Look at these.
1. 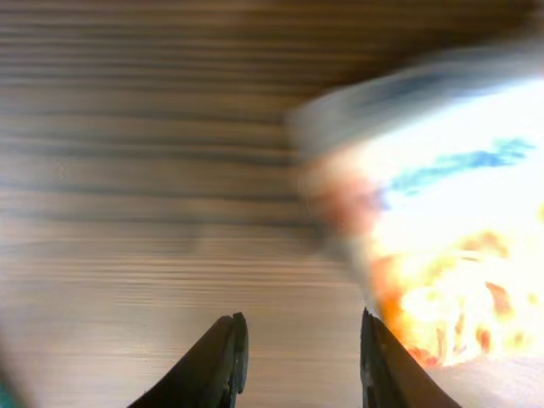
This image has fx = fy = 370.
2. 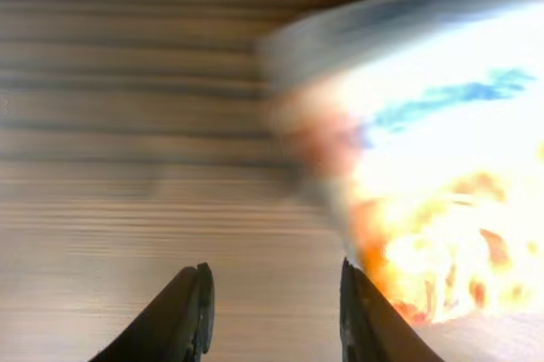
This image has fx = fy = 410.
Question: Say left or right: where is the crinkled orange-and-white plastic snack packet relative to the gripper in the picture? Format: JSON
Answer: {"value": "right"}

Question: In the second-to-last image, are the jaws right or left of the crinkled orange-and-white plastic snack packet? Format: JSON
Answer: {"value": "left"}

